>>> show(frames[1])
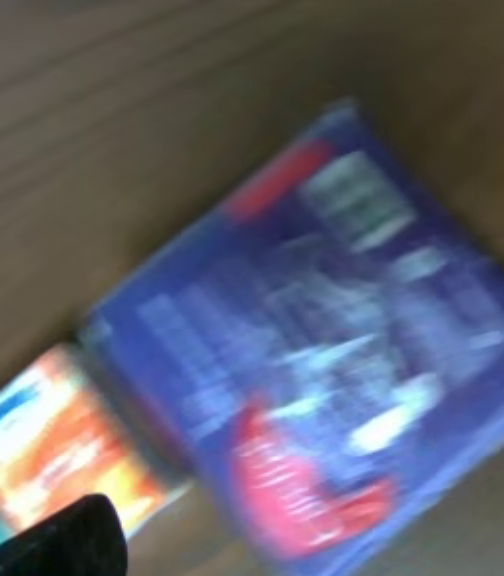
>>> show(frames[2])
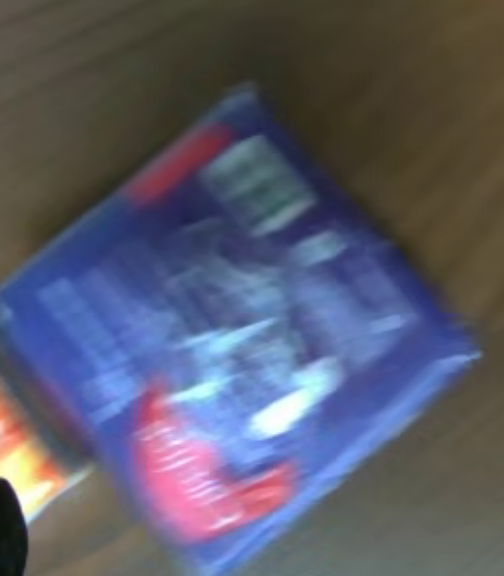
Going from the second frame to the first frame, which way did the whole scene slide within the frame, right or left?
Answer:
Right.
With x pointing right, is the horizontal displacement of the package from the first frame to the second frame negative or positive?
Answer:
Negative.
